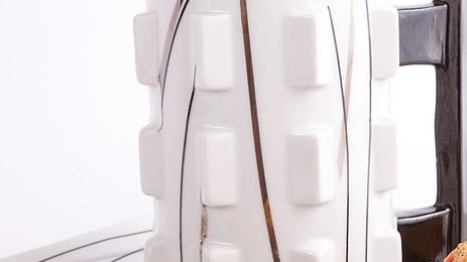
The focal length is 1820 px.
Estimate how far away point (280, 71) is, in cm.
57.4
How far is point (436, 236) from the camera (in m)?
0.645
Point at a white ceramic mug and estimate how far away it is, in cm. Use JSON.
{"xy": [290, 131], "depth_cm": 57.8}
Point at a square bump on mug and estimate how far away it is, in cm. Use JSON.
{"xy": [214, 51], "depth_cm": 57.0}
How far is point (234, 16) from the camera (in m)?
0.569
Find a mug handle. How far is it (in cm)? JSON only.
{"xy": [451, 149], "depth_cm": 64.7}
